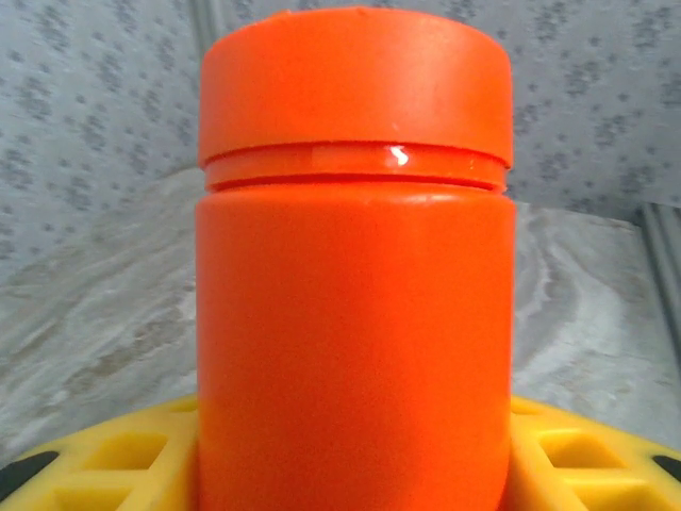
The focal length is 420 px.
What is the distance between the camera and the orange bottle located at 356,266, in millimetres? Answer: around 48 mm
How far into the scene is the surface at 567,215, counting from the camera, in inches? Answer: around 23.3 in
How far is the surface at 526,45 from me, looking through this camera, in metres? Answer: around 0.562 m
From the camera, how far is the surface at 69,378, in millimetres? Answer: around 379 mm
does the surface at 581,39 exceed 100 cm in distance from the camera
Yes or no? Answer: no
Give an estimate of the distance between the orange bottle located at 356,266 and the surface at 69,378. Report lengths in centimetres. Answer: around 43.2 cm
